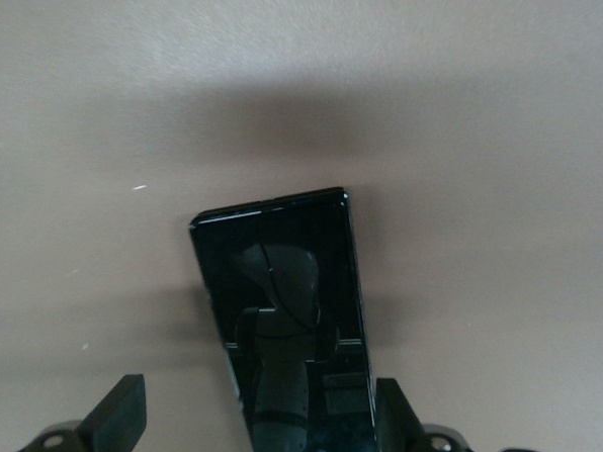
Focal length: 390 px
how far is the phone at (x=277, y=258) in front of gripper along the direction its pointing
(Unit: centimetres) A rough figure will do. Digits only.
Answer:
2
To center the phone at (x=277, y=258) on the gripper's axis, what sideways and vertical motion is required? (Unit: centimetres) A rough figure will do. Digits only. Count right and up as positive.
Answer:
[1, 5]
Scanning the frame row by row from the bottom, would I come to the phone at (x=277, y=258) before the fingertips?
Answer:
no
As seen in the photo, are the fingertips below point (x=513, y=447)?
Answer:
no
